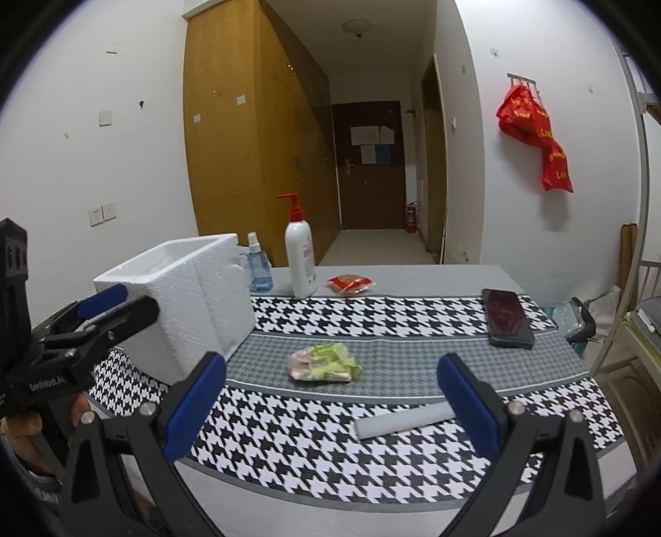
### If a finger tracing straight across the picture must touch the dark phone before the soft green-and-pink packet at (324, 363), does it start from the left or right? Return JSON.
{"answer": "right"}

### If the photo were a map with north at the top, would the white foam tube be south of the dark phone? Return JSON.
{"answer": "yes"}

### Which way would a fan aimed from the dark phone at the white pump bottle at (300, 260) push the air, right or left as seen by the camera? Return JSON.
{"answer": "left"}

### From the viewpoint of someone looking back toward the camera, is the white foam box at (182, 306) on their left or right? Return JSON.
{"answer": "right"}

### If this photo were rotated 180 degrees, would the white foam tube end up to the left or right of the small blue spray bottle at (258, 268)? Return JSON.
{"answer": "left"}

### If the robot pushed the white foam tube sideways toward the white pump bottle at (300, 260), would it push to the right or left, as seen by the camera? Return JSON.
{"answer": "left"}

